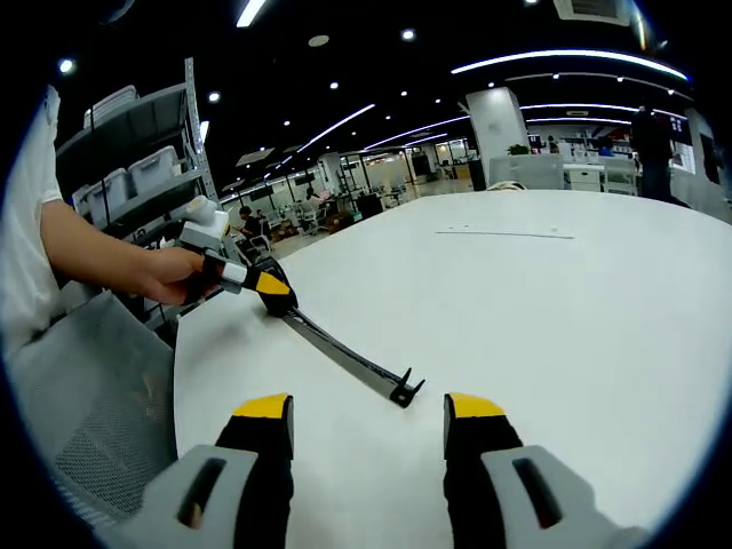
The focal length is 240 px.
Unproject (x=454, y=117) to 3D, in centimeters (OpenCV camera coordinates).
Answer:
(209.7, -408.0, 467.6)

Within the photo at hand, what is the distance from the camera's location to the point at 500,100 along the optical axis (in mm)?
3426

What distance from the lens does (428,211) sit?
2.575 ft

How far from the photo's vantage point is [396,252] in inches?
18.85

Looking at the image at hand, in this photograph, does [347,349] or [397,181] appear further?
[397,181]

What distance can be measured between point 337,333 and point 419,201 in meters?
0.90

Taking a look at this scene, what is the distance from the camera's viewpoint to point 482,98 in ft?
12.01

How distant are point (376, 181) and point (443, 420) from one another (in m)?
5.86

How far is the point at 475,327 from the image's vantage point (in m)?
0.21

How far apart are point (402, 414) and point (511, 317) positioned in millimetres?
141

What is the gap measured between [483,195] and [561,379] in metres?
0.89

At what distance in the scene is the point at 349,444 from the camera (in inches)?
5.50

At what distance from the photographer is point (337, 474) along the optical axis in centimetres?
11.9

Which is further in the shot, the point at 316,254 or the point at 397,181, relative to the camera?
the point at 397,181

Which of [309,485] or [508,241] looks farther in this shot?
[508,241]

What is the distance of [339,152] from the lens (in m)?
5.39

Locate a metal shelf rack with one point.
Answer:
[169,188]

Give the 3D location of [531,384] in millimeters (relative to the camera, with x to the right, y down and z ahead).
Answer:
(116, 73, 134)
